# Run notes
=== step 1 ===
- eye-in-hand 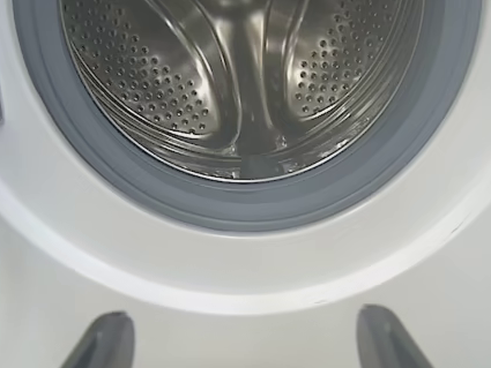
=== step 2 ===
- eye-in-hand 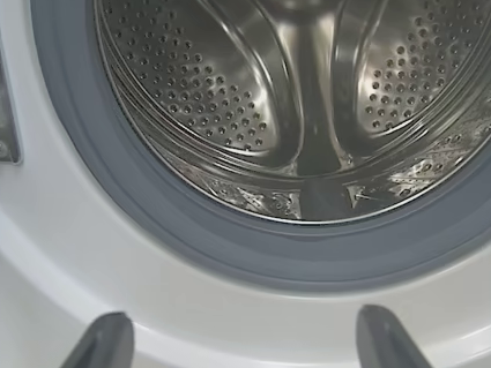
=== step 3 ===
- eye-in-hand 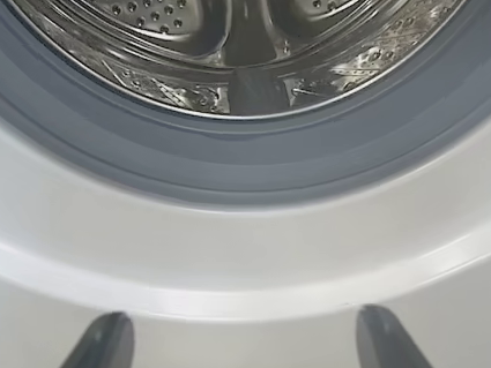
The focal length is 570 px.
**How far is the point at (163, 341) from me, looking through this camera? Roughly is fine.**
36 cm

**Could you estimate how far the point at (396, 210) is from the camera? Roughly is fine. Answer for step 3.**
33 cm

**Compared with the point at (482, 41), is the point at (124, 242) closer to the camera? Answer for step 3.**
nope

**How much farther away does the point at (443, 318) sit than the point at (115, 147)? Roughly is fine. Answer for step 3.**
8 cm

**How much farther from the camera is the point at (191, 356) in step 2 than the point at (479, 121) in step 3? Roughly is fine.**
11 cm

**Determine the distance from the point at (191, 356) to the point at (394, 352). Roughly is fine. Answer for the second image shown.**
35 cm

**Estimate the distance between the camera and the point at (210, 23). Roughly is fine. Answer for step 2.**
63 cm

